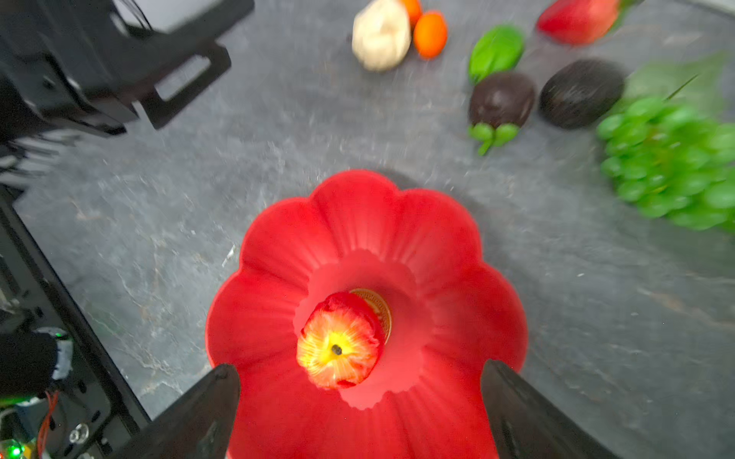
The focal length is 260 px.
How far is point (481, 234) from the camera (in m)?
0.261
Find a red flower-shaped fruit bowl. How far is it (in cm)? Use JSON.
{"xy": [384, 240], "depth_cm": 26.2}
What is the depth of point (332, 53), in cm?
36.3
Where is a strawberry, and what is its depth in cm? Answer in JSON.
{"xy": [575, 21], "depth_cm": 27.9}
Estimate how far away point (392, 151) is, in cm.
30.4
